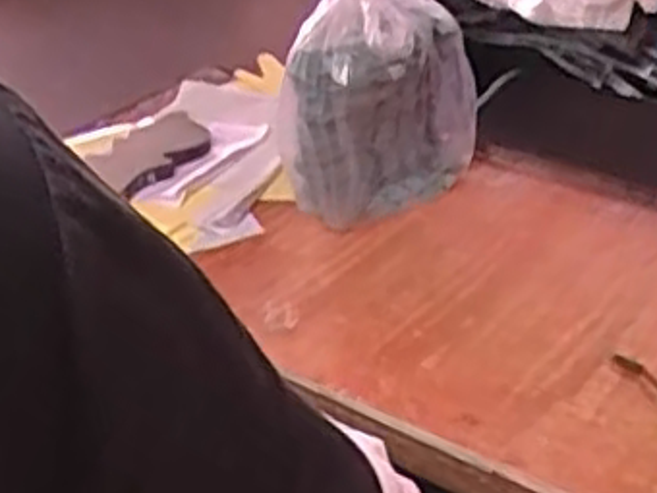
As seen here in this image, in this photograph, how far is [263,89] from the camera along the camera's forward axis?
156.8 cm

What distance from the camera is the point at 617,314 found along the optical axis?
3.541 ft

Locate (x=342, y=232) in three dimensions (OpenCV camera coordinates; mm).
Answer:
(16, -15, 1257)

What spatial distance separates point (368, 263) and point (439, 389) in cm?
26.4

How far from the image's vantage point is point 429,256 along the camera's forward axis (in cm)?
121.8

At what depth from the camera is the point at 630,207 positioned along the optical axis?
1271 millimetres

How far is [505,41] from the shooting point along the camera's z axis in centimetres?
275.9

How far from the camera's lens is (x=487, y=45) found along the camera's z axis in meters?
2.86

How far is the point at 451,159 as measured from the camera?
1317 mm

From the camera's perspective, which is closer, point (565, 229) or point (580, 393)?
point (580, 393)

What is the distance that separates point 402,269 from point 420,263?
0.072ft

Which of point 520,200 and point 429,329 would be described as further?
point 520,200

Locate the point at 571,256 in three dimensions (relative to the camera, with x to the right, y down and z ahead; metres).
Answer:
(0.255, 0.010, 1.166)

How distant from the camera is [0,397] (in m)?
0.20

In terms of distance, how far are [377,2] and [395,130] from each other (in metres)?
0.17

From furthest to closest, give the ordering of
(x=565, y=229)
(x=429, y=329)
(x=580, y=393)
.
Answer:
(x=565, y=229) > (x=429, y=329) > (x=580, y=393)

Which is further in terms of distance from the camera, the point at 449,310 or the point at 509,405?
the point at 449,310

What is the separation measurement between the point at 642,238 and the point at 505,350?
0.24m

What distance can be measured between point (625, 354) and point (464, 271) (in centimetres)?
21.2

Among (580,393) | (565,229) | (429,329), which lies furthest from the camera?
(565,229)

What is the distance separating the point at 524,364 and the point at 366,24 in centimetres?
39.1

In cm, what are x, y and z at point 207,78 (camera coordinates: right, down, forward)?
(-17.7, -24.6, 164.8)

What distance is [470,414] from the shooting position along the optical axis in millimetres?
971
